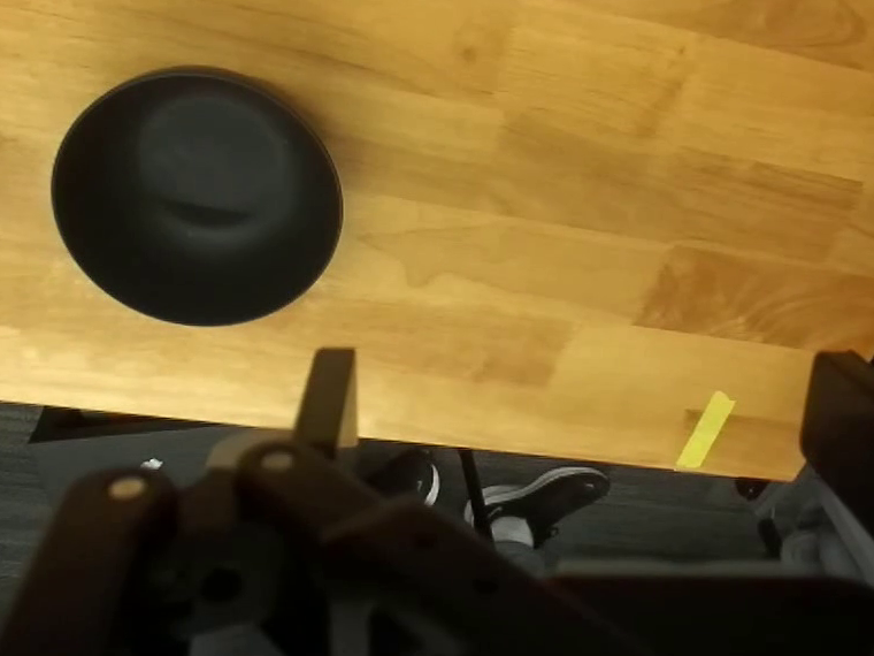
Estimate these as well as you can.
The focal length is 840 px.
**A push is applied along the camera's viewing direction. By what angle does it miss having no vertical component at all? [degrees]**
53

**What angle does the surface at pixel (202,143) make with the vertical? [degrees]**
88

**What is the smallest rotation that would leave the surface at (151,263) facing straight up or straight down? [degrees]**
59

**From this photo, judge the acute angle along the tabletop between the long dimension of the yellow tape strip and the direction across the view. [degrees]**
75

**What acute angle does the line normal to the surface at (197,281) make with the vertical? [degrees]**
62

